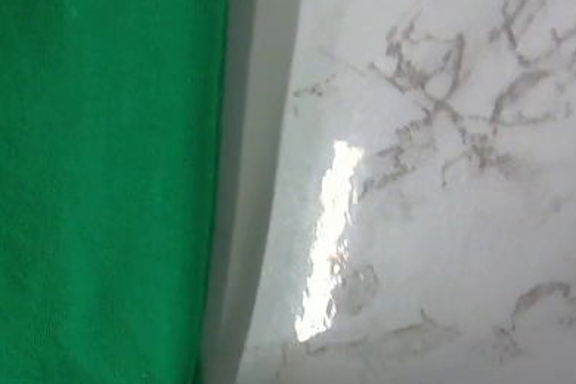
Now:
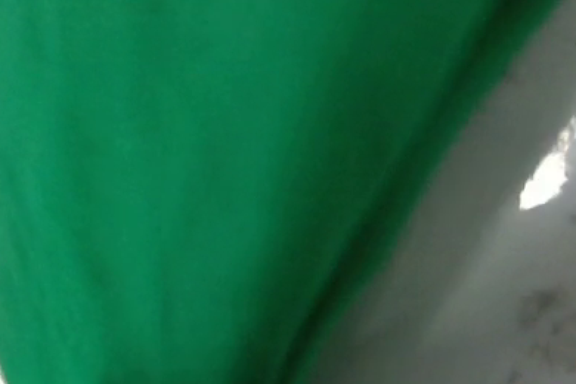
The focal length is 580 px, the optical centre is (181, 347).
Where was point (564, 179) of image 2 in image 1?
[350, 168]
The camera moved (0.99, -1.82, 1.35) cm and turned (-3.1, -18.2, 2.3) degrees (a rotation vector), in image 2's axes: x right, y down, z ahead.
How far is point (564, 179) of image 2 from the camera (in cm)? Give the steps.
Same point in image 1: (350, 168)
Lens distortion: small
With the camera's turn undone = (350, 168) rotated by (3.1, 18.2, -2.3) degrees = (575, 88)
Shift in y = 88 - 179 = -91 px
Pixels from centre = 88 - 347 = -259 px
Depth = (focal length × move down - pixels from centre × move ahead) / shift = (580 × (-1.82) - (-259) × 1.35) / (-91) = (-1055.6 - (-349.65)) / (-91) = -705.95 / (-91) = 7.8 cm
